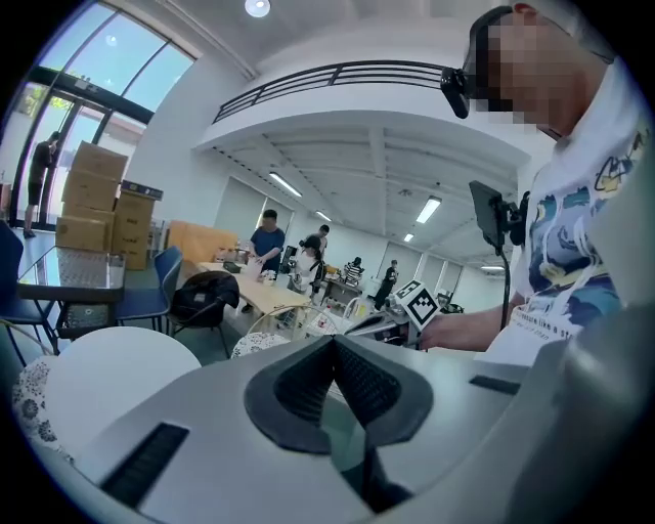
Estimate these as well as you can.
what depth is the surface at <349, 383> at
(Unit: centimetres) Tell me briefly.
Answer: The surface at <349, 383> has a depth from the camera of 8.9 cm.
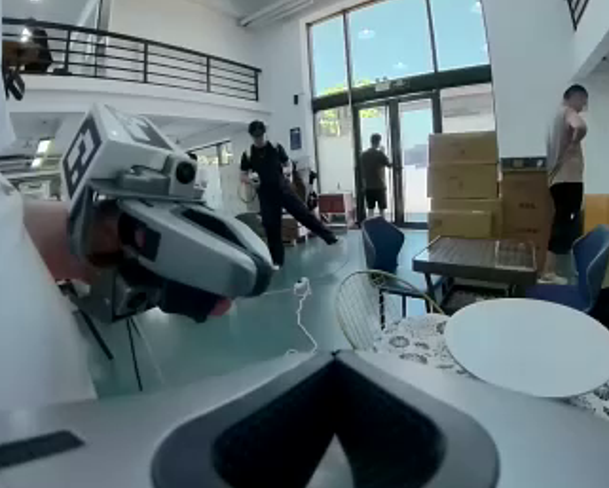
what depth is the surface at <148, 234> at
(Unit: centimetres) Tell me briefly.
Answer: The surface at <148, 234> has a depth from the camera of 17.1 cm.
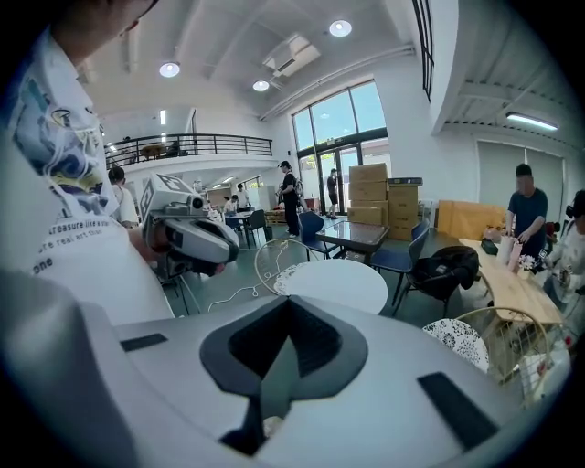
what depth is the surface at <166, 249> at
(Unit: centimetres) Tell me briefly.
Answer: The surface at <166, 249> has a depth from the camera of 16.6 cm.
